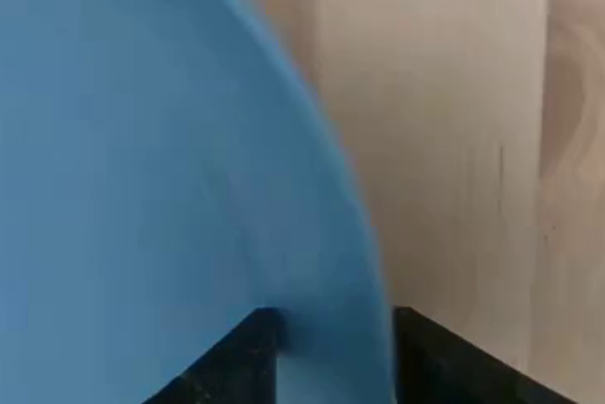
Is the bright blue plate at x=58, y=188 left or right of the gripper, and by how much? (Unit: centimetres)
6.2cm to the left
by how far is the bright blue plate above or below the gripper axis in the wrist cam image
(Unit: centimetres)
2.4cm up
Approach-axis distance from fingertips to the bright blue plate, please. (Unit: centimetres)
approximately 2.0cm
